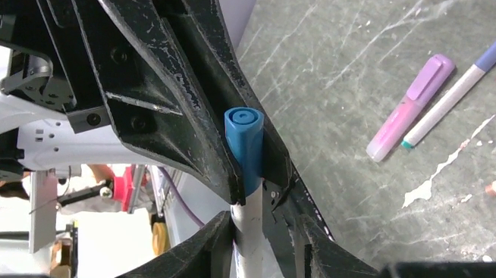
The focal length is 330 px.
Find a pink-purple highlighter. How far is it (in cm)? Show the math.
Pixel: (437, 69)
Endpoints: (372, 160), (446, 57)
Span in pixels = √((446 - 372)² + (160 - 57)²) = 127 px
Actual span ≈ 11.8 cm
Distance from the camera = focal length · actual span / span in pixels = 330 · 11.8 / 127 = 30.7 cm
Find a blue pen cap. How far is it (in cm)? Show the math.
Pixel: (243, 118)
Endpoints: (244, 107), (244, 185)
Span in pixels = 185 - 107 = 78 px
Actual span ≈ 2.6 cm
Distance from the camera = focal length · actual span / span in pixels = 330 · 2.6 / 78 = 11.0 cm
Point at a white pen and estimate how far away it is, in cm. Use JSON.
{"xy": [480, 67], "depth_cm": 27.0}
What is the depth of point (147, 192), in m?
1.453
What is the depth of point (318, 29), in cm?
46.4
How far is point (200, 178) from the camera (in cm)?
12.3
